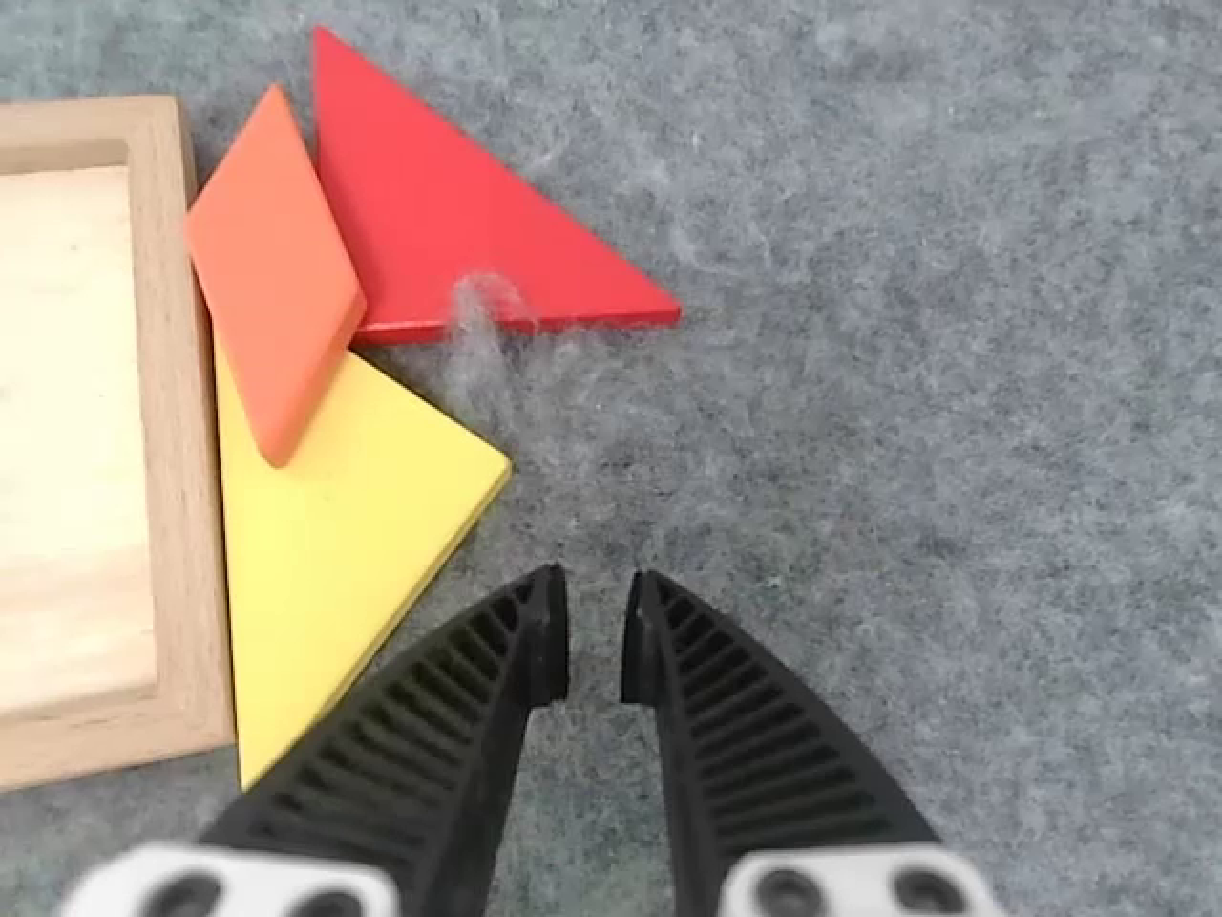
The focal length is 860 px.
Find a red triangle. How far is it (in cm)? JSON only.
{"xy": [430, 214], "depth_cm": 16.8}
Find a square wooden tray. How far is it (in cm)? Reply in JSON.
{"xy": [111, 554], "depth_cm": 14.7}
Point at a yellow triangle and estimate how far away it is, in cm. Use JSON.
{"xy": [340, 533], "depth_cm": 14.6}
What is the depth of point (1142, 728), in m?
0.166
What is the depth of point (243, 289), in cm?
15.3
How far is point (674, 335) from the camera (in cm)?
17.6
